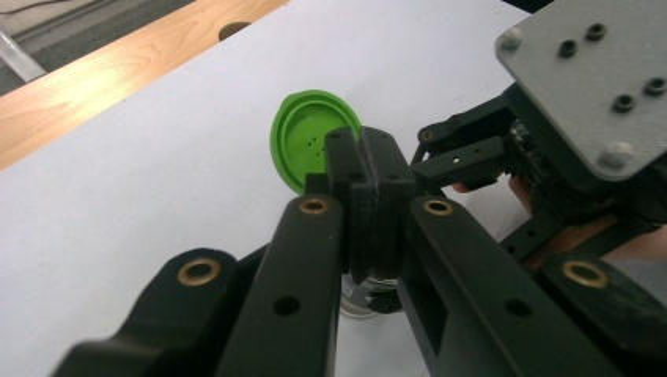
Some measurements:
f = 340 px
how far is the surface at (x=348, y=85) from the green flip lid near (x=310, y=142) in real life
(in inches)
The surface at (x=348, y=85) lies at a distance from the green flip lid near (x=310, y=142) of about 7.8 inches.
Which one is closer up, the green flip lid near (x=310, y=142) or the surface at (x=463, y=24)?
Of the green flip lid near (x=310, y=142) and the surface at (x=463, y=24), the lower depth value goes to the green flip lid near (x=310, y=142).
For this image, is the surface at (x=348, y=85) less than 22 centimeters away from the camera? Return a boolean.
false
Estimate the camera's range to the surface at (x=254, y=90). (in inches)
Along the camera's viewing axis, the surface at (x=254, y=90) is 11.5 inches out.
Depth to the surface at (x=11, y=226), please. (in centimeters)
The surface at (x=11, y=226) is at a depth of 21.2 centimeters.
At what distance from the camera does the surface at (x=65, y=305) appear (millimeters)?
From where the picture was taken, the surface at (x=65, y=305) is about 192 millimeters away.
